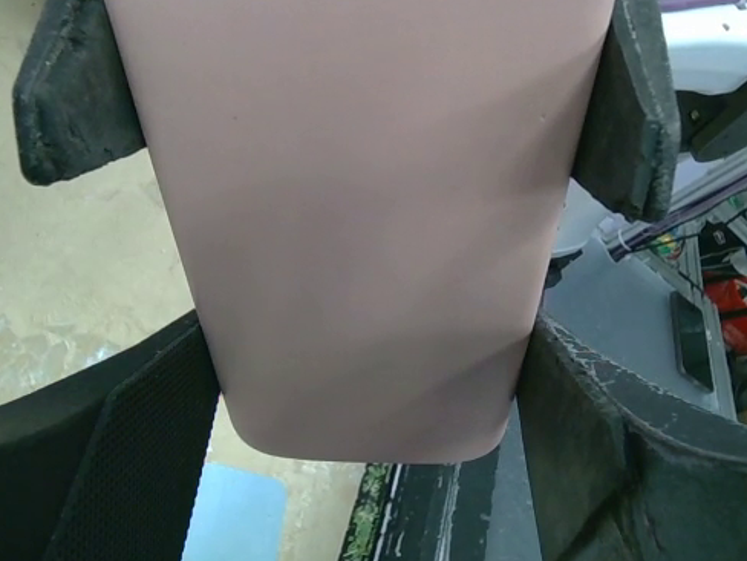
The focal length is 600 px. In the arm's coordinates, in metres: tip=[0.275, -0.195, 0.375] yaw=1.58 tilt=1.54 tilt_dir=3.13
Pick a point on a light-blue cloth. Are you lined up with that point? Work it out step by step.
Light-blue cloth: at (239, 508)
Going straight down, the gripper lands at: (70, 559)
Error right in the picture ≈ 0.105 m
Error up in the picture ≈ 0.045 m
Picture right, in the arm's axes = (cos(yaw), sin(yaw)) = (cos(1.58), sin(1.58)) = (-0.009, 1.000)
Picture up, in the arm's axes = (-sin(yaw), cos(yaw)) = (-1.000, -0.009)
Move = error right × picture right + error up × picture up = 0.105 × (-0.009, 1.000) + 0.045 × (-1.000, -0.009) = (-0.046, 0.105) m
Goal = tip + move = (0.275, -0.195) + (-0.046, 0.105) = (0.229, -0.090) m
Distance to move = √((-0.046)² + 0.105²) = 0.115 m
Lined up (within 0.02 m)? 0.115 ≥ 0.02, so no
